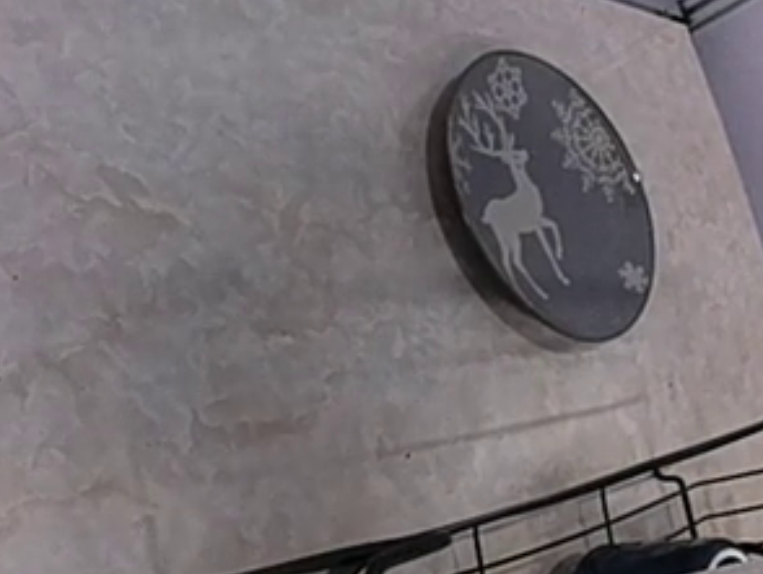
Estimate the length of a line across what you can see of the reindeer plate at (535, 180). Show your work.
True span ≈ 20.8 cm
Opposite edges: (473, 64), (610, 338)
Span in pixels = √((610 - 473)² + (338 - 64)²) = 306 px
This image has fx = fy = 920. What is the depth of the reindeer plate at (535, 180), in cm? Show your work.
Depth = focal length × true span / span in pixels = 920 × 20.8 / 306 = 62.5 cm
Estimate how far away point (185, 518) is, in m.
0.389
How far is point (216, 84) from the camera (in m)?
0.494
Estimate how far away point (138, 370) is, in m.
0.402
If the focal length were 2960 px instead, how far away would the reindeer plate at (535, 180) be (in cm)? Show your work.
Depth = focal length × true span / span in pixels = 2960 × 20.8 / 306 = 201.2 cm
